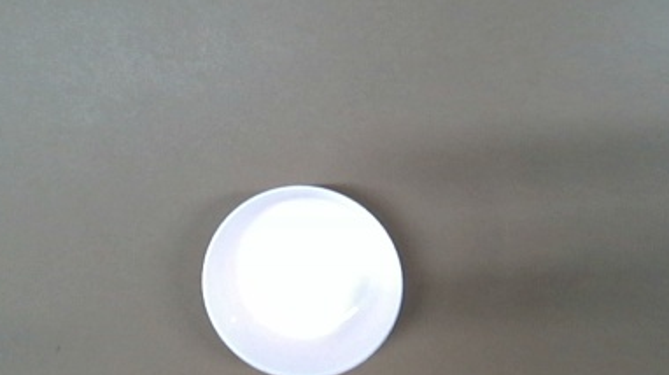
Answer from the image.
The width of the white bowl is 12.3 cm.
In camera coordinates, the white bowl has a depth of 44.0 cm.
